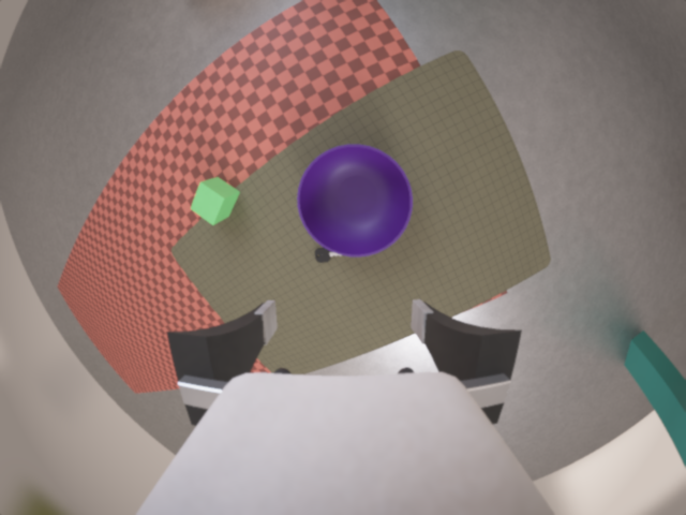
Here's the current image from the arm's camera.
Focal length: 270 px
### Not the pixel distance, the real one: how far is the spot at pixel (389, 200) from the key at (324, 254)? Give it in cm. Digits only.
12.6

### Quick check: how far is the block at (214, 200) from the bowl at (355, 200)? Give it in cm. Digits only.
19.6

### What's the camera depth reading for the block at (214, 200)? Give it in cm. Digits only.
33.6

